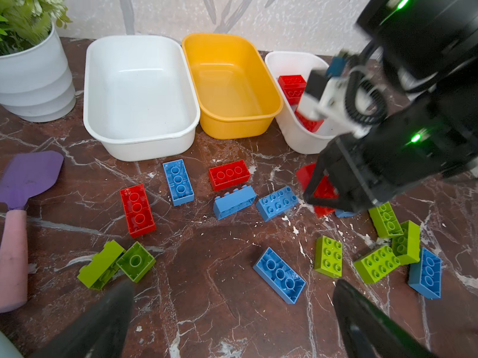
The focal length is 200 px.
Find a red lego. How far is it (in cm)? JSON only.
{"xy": [134, 199], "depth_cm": 29.0}
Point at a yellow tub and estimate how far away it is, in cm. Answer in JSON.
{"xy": [240, 101], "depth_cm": 44.9}
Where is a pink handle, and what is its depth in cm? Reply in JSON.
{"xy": [11, 282], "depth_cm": 21.3}
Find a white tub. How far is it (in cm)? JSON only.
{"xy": [140, 100], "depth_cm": 39.7}
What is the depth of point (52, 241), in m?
0.259
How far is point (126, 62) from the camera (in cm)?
41.2
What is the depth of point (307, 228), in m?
0.335
